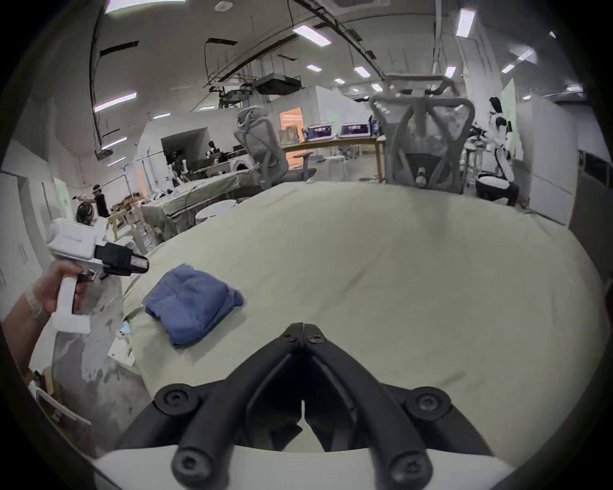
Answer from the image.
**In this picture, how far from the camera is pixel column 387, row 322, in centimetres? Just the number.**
25.1

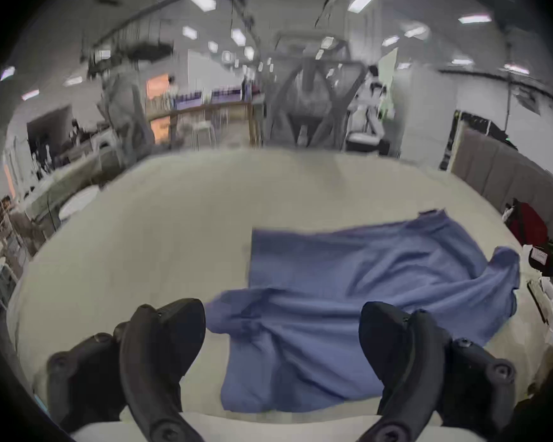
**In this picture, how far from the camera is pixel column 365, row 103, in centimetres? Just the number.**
212.3

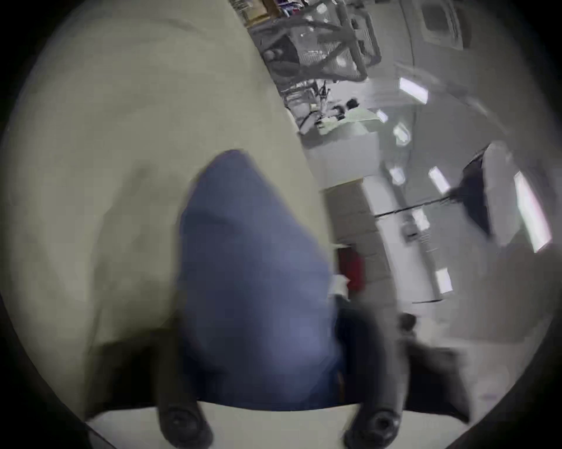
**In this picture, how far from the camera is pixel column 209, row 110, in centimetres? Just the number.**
15.0

